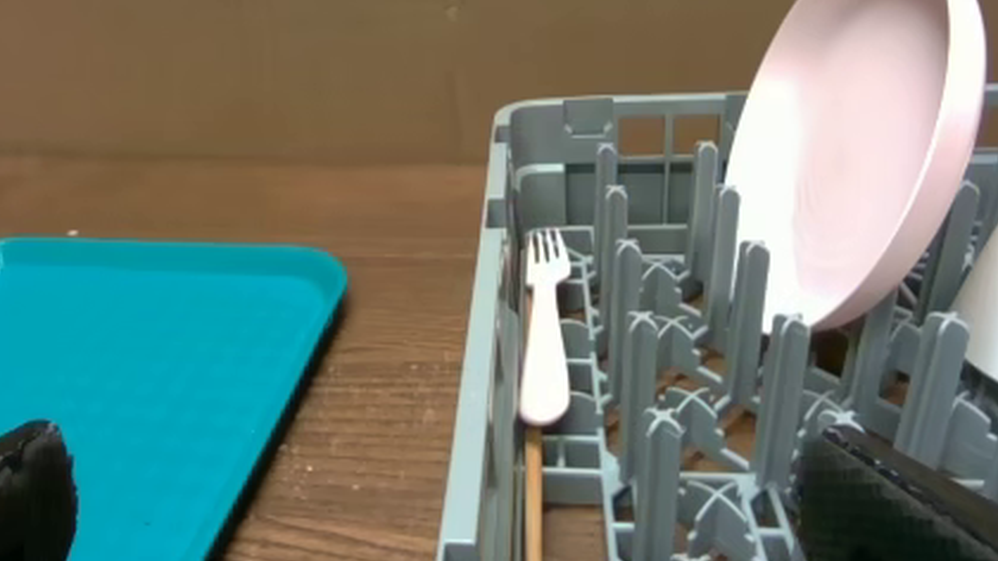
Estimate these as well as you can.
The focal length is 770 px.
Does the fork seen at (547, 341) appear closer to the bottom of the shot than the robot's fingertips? No.
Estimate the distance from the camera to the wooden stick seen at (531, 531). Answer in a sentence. The z-distance from the camera to the wooden stick seen at (531, 531) is 11.2 inches.
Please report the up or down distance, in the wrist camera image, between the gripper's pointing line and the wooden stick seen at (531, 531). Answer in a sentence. From the hand camera's perspective, the wooden stick seen at (531, 531) is offset from the gripper centerline by 6.4 inches down.
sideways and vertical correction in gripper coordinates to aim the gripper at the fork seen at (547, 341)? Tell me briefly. Move the gripper 2.0 inches right and 5.9 inches down.
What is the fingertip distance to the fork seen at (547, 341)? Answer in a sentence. The distance from the fingertips to the fork seen at (547, 341) is 11.0 inches.
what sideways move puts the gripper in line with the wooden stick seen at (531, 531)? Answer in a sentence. Lining my fingers up with the wooden stick seen at (531, 531) takes a sideways move of 1.4 inches right.
